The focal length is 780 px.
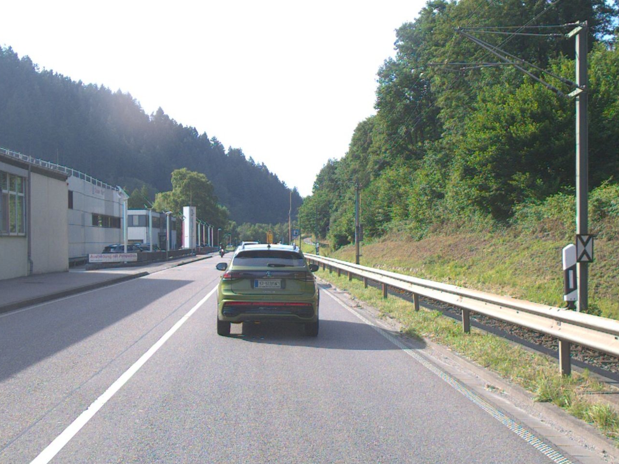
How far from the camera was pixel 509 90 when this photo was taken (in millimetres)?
46575

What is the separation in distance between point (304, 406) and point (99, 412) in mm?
1908

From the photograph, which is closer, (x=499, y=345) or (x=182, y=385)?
(x=182, y=385)

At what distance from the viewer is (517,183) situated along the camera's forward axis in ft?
144

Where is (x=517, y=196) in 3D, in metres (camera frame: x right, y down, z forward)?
(11.75, -1.90, 44.84)

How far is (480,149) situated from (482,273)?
9.52 metres

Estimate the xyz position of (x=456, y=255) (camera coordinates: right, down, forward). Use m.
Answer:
(8.76, 1.34, 47.19)

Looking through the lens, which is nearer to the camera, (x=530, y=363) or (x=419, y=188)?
(x=530, y=363)

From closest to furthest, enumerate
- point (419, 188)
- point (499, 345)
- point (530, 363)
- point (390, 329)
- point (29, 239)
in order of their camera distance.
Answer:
point (530, 363) → point (499, 345) → point (390, 329) → point (29, 239) → point (419, 188)

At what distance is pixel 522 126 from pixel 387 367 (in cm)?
3710

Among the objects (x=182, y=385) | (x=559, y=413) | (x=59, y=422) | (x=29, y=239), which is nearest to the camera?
(x=59, y=422)

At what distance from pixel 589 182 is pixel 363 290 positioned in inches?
1016

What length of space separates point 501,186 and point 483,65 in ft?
81.1

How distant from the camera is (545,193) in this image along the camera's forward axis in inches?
1727

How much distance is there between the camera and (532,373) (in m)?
8.79

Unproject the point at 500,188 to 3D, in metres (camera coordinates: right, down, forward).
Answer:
(11.02, -2.37, 45.71)

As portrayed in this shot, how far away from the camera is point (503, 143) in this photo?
44870 mm

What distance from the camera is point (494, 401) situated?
7.87 meters

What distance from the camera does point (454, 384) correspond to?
28.9ft

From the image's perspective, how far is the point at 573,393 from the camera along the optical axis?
736cm

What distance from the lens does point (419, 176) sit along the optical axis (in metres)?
73.7

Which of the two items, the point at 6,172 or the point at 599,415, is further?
the point at 6,172

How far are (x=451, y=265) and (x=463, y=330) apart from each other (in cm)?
3188
